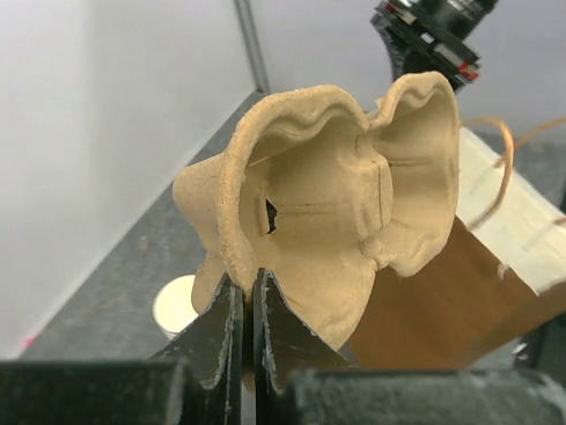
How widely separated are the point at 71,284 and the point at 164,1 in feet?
1.835

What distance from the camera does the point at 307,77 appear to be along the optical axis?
1.080 metres

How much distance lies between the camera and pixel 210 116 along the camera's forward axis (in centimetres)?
104.6

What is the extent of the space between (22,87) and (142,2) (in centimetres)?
27.6

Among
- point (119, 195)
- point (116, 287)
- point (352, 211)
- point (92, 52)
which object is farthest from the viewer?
point (119, 195)

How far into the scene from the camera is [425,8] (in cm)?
41.1

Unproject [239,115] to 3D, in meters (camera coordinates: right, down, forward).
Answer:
(-0.107, -0.233, 1.092)

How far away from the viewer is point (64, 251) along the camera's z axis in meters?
0.794

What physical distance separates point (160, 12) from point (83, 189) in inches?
14.21

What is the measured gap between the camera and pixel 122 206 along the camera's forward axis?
2.907ft

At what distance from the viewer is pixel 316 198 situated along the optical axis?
0.646ft

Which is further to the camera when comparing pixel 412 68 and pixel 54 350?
pixel 54 350

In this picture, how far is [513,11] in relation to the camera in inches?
30.28

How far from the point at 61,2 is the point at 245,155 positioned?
0.710m

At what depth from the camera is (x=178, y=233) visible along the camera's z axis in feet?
2.861

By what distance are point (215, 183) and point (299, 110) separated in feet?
0.121

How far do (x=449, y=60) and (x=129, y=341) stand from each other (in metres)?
0.620

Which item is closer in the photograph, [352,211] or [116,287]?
[352,211]

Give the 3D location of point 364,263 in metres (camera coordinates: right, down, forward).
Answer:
(0.036, 0.023, 0.204)

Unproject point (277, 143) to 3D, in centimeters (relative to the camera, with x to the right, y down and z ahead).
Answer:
(-0.2, -2.3, 15.3)

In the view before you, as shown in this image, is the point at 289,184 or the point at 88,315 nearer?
the point at 289,184

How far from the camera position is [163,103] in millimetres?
913

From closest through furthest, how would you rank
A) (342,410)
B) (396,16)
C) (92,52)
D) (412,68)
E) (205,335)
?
(342,410) → (205,335) → (396,16) → (412,68) → (92,52)
